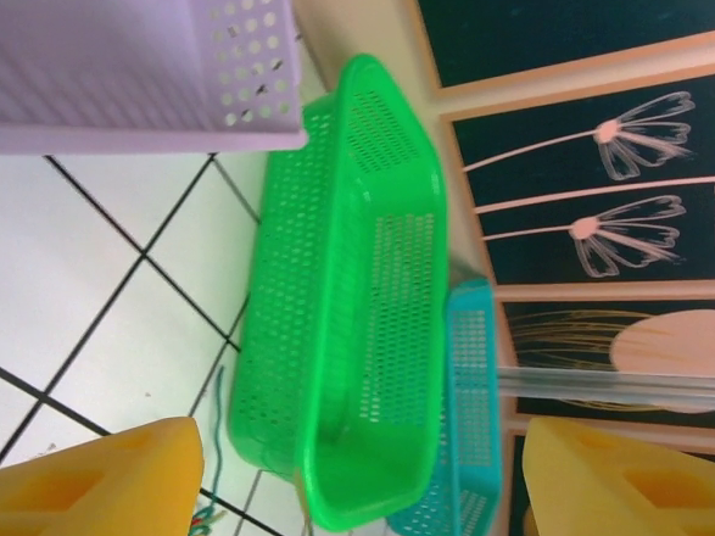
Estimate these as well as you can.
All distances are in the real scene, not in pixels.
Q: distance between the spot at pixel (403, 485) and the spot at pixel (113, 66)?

Best guess: 41.0 centimeters.

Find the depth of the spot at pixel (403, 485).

45.0 centimeters.

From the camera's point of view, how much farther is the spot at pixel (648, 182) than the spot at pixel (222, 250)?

About 18.4 centimeters.

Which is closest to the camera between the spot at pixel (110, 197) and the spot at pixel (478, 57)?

Closer: the spot at pixel (110, 197)

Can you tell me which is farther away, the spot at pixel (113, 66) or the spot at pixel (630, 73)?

Looks like the spot at pixel (630, 73).

